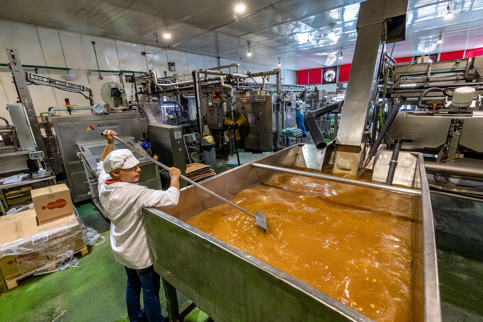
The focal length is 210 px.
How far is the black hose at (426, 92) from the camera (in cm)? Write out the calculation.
Endpoints: (417, 107), (439, 87)
Real size ~ 37.4 cm
Size in the image = sqrt((439 - 417)**2 + (107 - 87)**2) = 30 px
Depth = focal length * real size / size in the image = 210 * 37.4 / 30 = 261.8 cm
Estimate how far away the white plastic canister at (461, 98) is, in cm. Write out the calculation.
Endpoints: (452, 96), (473, 96)
Real size ~ 23.6 cm
Size in the image = 473 - 452 = 21 px
Depth = focal length * real size / size in the image = 210 * 23.6 / 21 = 236.0 cm
